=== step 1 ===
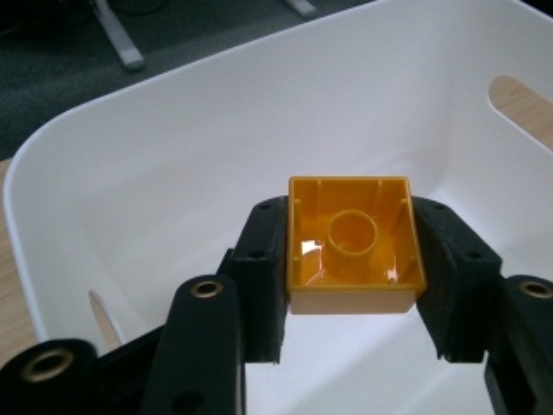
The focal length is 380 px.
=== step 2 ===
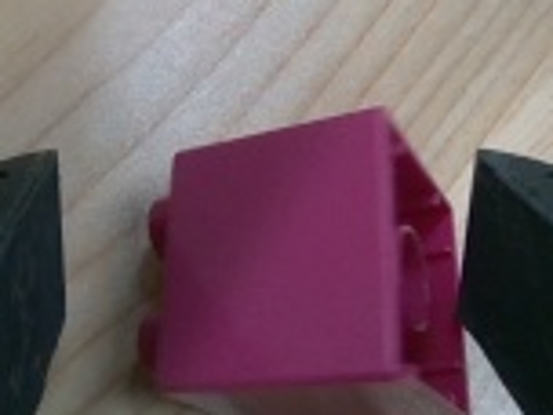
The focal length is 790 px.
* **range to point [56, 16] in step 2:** 123 millimetres
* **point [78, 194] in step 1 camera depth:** 164 millimetres
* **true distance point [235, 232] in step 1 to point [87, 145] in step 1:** 127 millimetres
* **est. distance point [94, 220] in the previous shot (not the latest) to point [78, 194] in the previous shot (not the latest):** 17 millimetres
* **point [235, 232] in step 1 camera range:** 267 millimetres
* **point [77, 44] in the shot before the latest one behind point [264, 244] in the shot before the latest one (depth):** 1419 millimetres
